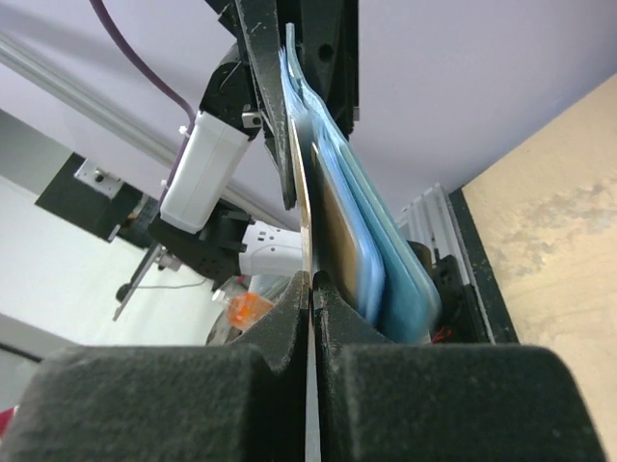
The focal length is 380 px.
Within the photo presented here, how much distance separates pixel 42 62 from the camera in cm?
63.8

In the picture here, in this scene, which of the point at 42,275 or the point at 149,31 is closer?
the point at 149,31

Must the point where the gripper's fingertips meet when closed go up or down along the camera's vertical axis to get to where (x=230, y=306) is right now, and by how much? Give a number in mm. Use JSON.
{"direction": "down", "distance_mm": 153}

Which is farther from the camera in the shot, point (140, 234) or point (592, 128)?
point (140, 234)

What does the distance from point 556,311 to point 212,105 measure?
0.447 metres

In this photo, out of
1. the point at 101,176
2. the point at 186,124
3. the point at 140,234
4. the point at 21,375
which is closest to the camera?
the point at 186,124

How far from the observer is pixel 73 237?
2.758m

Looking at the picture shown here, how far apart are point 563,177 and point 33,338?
2.961 metres

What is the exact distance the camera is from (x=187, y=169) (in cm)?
41.0

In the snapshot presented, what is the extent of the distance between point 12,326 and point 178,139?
8.039 feet

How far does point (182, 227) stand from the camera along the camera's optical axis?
0.469 m

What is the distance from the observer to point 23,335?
7.843 ft

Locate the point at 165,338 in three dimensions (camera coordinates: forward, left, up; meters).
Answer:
(2.736, 1.087, -0.743)

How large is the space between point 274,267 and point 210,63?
1.201ft

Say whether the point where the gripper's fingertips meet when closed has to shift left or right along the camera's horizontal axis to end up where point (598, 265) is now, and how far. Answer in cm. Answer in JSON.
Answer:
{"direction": "right", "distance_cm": 33.1}

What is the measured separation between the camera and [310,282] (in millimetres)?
127

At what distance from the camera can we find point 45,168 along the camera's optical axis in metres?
2.787

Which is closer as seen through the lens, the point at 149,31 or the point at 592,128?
the point at 592,128

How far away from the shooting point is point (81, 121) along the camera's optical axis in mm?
915

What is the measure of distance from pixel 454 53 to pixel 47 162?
3.159 meters

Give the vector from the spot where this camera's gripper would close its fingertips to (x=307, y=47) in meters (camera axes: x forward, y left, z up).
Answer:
(0.045, 0.003, 0.114)

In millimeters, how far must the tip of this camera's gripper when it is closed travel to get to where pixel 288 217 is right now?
711

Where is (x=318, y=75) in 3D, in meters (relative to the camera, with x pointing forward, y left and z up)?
(0.198, -0.002, 0.084)

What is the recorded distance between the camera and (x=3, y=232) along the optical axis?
2517 millimetres

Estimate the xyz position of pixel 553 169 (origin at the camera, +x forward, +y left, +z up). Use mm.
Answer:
(558, -356, 99)

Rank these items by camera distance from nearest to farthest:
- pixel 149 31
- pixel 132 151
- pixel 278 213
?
pixel 149 31 → pixel 278 213 → pixel 132 151

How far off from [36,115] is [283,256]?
0.849 meters
